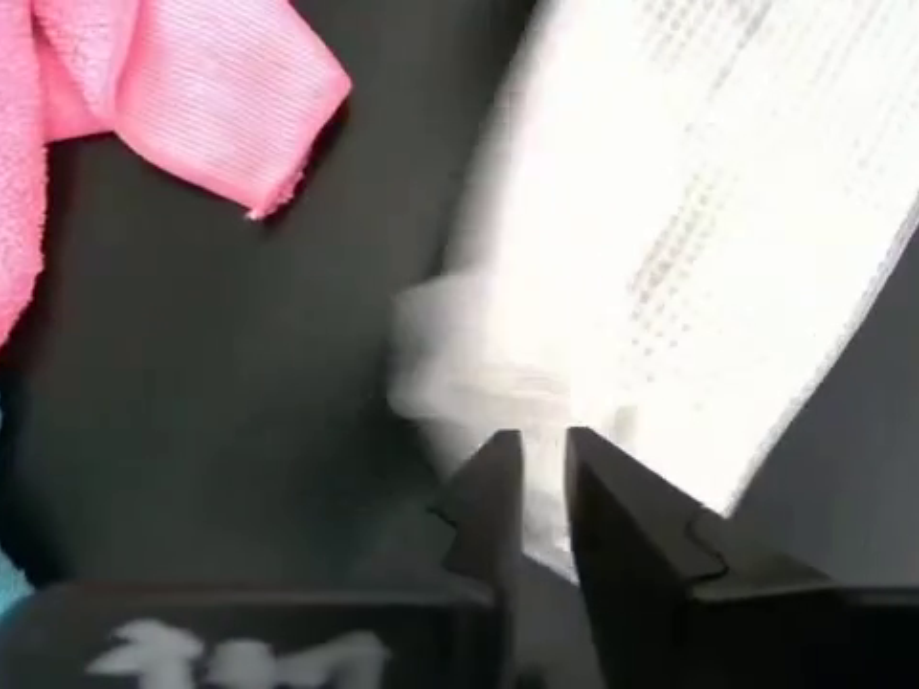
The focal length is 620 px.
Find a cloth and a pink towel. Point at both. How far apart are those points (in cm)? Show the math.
Cloth: pixel (715, 161), depth ≈ 23.7 cm
Pink towel: pixel (207, 77), depth ≈ 19.6 cm
Difference across the image ≈ 17.7 cm
Depth difference = 23.7 - 19.6 = 4.1 cm
Straight-line distance = √(difference across the image² + depth difference²) = √(17.7² + 4.1²) = 18.2 cm
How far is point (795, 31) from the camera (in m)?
0.253
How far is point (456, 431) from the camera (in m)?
0.218
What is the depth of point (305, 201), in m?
0.215
